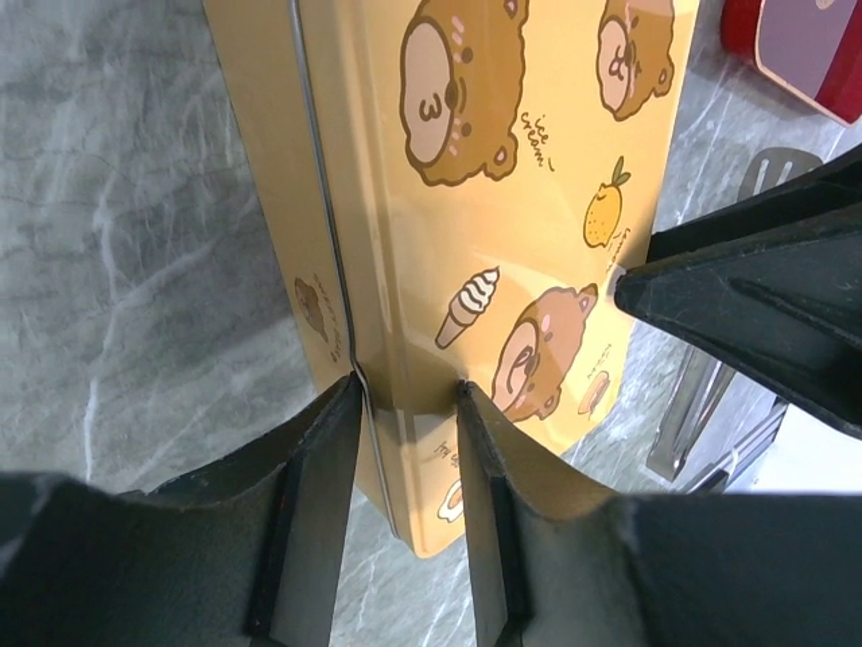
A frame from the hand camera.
Input: Can you confirm the jaws are lined up with the lid at [485, 202] to within 30 mm? Write 1 for yes and 0 for no.
Output: 0
Input: Would a 43 mm advance of the TCP along its approach vector fall short of the lid at [485, 202]? Write 1 for yes and 0 for no.
Output: 0
